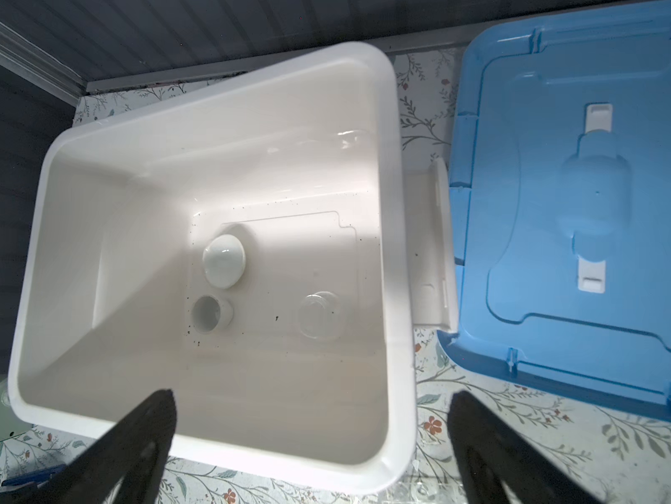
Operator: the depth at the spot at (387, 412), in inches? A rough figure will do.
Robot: Its depth is about 6 in.
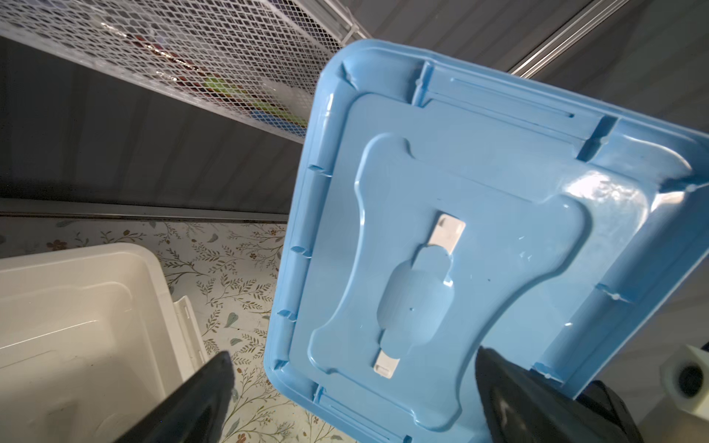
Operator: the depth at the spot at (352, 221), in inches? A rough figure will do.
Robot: Its depth is about 8 in.
